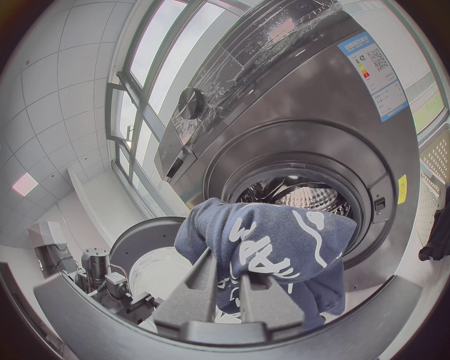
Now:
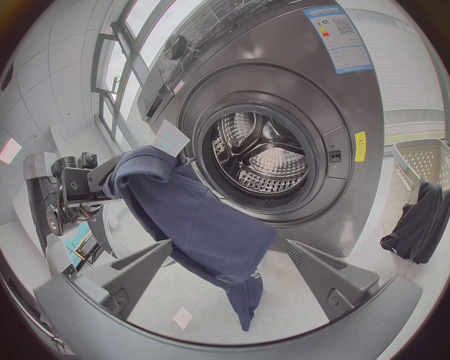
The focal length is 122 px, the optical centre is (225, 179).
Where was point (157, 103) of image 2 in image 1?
[177, 165]
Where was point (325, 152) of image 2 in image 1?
[371, 202]
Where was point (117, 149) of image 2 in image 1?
[135, 193]
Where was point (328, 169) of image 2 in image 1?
[373, 217]
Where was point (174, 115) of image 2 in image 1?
[199, 178]
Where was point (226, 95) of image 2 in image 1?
[259, 158]
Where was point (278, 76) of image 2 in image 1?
[320, 133]
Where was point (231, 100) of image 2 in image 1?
[266, 163]
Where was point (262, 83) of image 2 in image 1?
[302, 142]
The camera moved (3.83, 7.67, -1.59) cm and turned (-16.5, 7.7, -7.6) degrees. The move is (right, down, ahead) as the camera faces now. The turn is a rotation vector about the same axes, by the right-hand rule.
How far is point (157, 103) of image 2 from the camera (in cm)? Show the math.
In image 1: (177, 165)
Lens distortion: too large to triangulate
Depth ≈ 29.0 cm
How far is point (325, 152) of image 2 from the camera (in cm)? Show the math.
In image 1: (371, 202)
Lens distortion: too large to triangulate
Depth ≈ 18.2 cm
